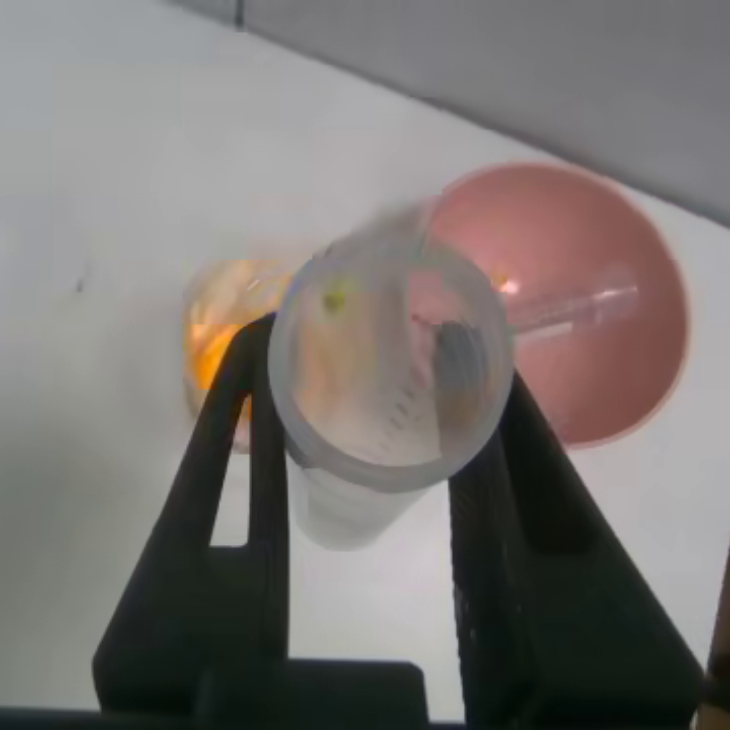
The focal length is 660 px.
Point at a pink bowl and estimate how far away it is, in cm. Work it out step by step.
Location: (540, 222)
Opposite edges: (504, 167), (655, 410)
Size in pixels = √((655 - 504)² + (410 - 167)²) = 286 px
True size ≈ 14.3 cm
Depth = focal length × true size / size in pixels = 660 × 14.3 / 286 = 33.0 cm
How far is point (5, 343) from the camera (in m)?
0.36
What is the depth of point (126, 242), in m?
0.38
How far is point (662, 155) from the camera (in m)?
0.40
